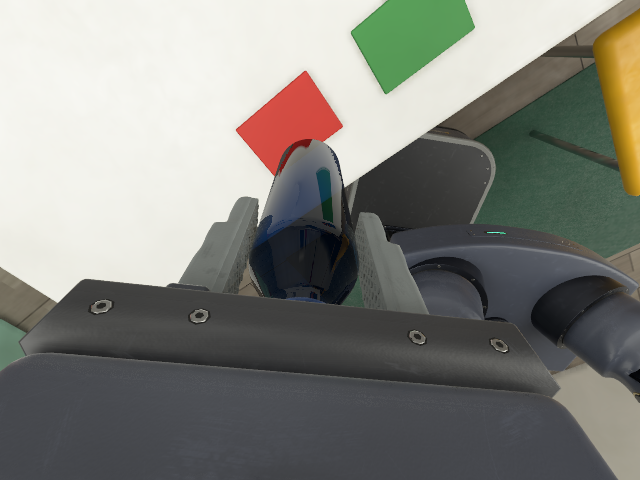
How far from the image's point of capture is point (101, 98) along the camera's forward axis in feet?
1.403

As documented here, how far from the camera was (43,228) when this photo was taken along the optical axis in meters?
0.533

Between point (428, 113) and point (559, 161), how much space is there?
1.181 metres

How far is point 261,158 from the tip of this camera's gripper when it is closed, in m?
0.336

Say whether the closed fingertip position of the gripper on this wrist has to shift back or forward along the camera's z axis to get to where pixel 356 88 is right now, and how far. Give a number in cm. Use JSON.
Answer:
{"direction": "forward", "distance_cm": 26.2}

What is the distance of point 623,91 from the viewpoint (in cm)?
68.0

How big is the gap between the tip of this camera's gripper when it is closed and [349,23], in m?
0.346

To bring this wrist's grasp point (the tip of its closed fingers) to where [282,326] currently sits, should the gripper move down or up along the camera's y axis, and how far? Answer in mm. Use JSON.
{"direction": "down", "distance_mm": 29}

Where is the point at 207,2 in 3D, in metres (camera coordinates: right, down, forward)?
(-0.136, -0.288, 0.374)

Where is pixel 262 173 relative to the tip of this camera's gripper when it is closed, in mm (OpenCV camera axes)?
(-84, -95, 323)

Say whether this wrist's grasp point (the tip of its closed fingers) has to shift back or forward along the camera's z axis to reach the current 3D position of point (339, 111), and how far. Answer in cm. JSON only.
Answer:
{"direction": "forward", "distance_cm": 27.7}

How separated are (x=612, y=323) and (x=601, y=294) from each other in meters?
0.049

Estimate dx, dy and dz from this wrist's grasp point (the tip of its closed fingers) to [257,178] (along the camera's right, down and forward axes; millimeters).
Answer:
(-93, -88, 327)

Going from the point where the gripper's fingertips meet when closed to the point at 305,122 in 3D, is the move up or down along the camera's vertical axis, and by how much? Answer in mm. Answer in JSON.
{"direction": "up", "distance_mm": 159}

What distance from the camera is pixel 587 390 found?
1.873 m

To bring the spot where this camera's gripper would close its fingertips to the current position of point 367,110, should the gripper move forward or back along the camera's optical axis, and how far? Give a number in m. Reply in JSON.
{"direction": "forward", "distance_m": 0.277}

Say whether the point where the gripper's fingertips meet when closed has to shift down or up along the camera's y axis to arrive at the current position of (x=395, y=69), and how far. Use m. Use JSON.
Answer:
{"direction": "up", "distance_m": 0.216}

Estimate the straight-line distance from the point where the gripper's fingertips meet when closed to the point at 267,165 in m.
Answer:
0.337

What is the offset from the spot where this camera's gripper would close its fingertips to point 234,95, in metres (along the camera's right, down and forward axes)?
(-0.112, -0.190, 0.264)
